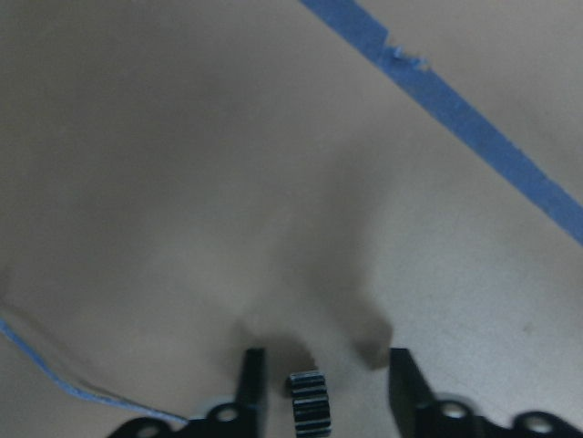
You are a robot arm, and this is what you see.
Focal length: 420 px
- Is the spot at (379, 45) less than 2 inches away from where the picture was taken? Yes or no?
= No
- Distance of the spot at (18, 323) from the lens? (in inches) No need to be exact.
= 6
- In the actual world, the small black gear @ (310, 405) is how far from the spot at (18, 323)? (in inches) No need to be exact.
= 4
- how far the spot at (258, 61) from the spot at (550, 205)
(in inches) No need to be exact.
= 4
